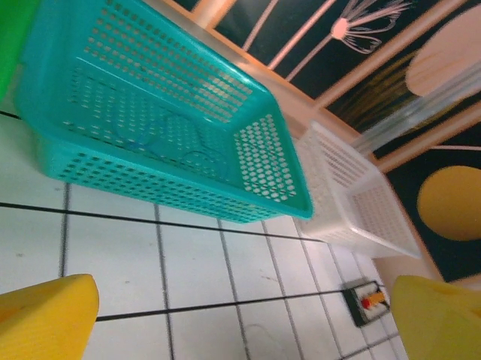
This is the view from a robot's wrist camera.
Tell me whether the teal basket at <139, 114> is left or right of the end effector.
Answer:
Easy: left.
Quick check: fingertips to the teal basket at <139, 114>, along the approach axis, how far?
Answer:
Roughly 0.35 meters.
